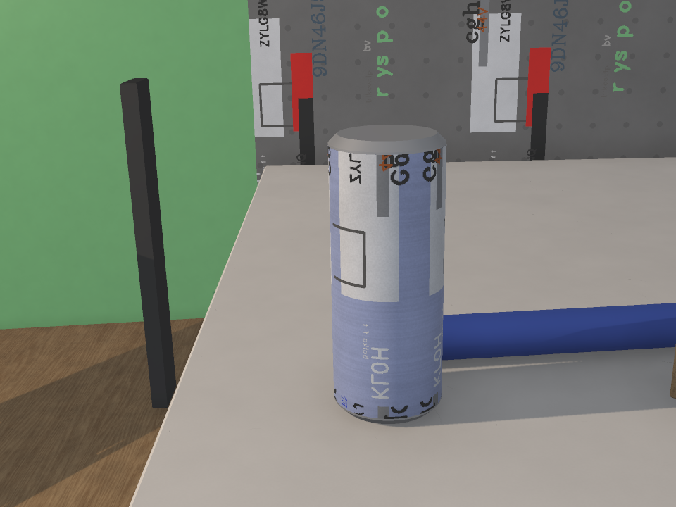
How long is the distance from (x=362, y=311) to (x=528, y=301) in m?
0.200

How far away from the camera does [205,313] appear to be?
9.796 ft

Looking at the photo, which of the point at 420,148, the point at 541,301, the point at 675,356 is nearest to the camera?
the point at 420,148

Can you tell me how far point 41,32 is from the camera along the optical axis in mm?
2637

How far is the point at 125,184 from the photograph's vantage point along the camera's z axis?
110.79 inches

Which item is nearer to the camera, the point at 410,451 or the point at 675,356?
the point at 410,451

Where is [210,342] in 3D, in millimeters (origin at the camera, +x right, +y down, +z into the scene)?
(-75, 52, 477)

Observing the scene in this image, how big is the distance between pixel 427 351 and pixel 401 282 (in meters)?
0.038

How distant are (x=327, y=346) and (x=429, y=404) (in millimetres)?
100

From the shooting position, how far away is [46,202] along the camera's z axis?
2806 millimetres

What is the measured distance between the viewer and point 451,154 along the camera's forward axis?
959 mm

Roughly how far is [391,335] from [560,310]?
0.419ft

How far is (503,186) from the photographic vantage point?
0.839 metres

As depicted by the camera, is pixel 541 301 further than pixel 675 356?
Yes

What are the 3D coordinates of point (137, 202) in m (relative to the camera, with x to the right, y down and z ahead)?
(-0.531, -0.135, 2.151)

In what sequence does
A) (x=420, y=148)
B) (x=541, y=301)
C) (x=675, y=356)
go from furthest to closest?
(x=541, y=301) → (x=675, y=356) → (x=420, y=148)

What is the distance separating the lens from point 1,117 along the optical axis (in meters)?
2.706

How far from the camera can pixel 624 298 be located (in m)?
0.531

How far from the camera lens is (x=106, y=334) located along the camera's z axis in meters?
2.860

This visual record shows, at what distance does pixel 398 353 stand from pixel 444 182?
0.080 m

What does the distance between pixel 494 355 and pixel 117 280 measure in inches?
103.37

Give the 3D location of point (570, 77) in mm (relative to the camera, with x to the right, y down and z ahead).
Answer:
(267, -203, 932)

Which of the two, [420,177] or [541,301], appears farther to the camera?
[541,301]
